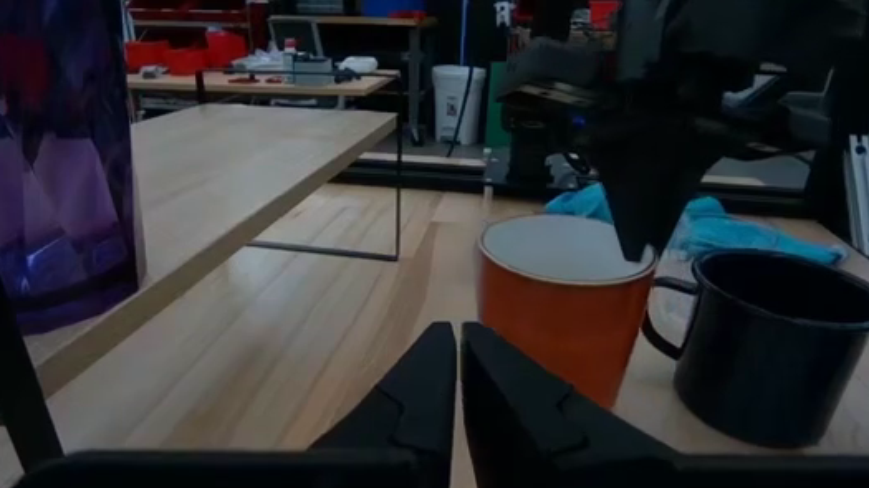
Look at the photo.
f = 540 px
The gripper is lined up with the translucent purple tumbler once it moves 0.112 m to the left and 0.042 m up.
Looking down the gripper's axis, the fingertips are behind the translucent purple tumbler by 0.038 m.
